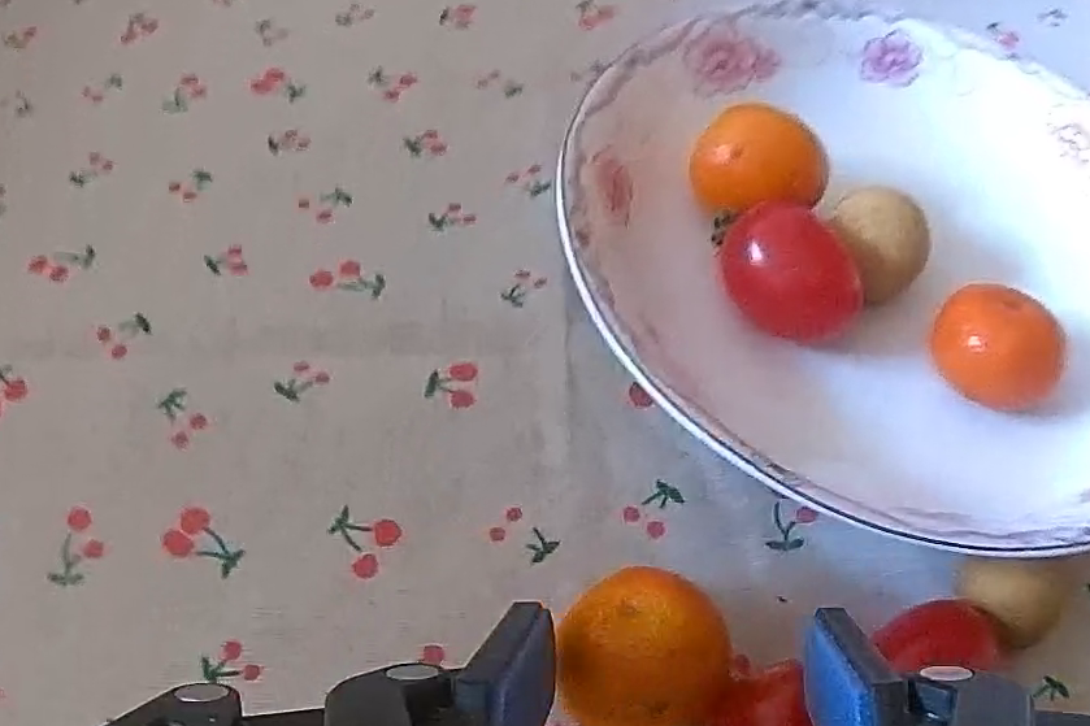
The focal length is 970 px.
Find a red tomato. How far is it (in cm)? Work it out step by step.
Pixel: (786, 269)
Edges: (739, 216), (838, 332)
Size in pixels = √((838 - 739)² + (332 - 216)²) = 153 px
Real size ≈ 3.6 cm
Distance = focal length × real size / size in pixels = 970 × 3.6 / 153 = 22.8 cm
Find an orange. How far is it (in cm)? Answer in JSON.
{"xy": [641, 643], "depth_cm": 16.6}
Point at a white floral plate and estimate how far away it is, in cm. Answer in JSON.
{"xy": [1038, 192], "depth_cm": 28.6}
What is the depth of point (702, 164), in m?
0.245
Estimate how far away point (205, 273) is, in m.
0.230
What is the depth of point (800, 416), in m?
0.231
